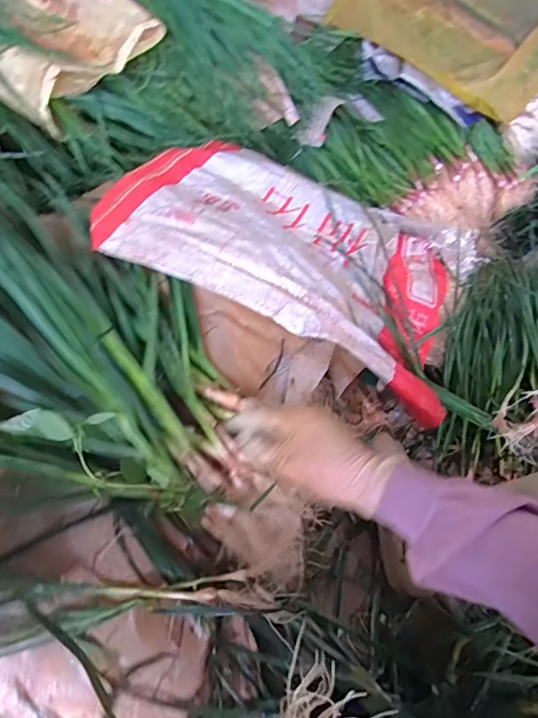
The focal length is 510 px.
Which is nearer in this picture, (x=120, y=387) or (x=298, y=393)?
(x=120, y=387)

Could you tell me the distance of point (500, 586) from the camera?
0.370 meters

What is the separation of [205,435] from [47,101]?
2.608ft

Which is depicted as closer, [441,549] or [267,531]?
[441,549]

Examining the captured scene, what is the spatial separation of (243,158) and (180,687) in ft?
2.706

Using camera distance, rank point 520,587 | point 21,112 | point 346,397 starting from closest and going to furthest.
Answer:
point 520,587 < point 346,397 < point 21,112

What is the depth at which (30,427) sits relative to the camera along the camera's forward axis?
0.466 metres

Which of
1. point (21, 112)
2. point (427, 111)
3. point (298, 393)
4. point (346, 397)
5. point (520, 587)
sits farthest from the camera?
point (427, 111)

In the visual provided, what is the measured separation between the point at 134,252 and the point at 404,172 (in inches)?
27.98

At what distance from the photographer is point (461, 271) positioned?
0.919m

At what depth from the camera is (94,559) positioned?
53.4 centimetres

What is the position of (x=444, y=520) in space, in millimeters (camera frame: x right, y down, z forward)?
(131, 121, 379)

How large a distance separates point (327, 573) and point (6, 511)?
1.439 feet

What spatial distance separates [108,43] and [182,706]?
3.803 ft

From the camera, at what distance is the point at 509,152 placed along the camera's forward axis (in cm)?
119.3

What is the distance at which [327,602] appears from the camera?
2.312 feet

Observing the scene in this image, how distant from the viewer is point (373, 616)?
0.680 meters

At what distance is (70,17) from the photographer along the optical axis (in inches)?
43.31

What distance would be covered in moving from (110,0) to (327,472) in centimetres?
112.1

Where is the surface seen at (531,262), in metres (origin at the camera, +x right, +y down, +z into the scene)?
(0.537, -0.196, 1.034)

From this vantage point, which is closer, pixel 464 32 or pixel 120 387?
pixel 120 387

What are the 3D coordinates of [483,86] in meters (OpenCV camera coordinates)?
(0.497, -0.630, 1.171)

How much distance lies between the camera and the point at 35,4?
1130mm
